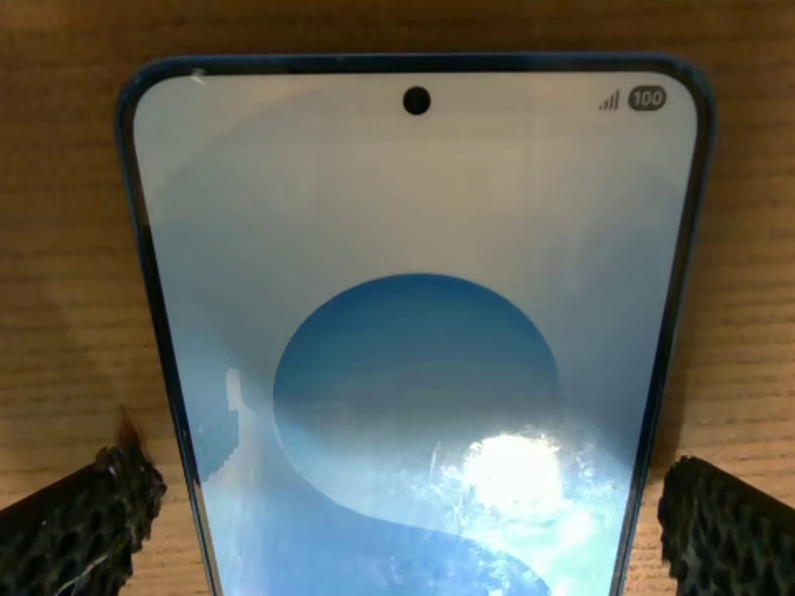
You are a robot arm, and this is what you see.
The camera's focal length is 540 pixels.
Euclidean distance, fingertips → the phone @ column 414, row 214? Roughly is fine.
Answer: 2 inches
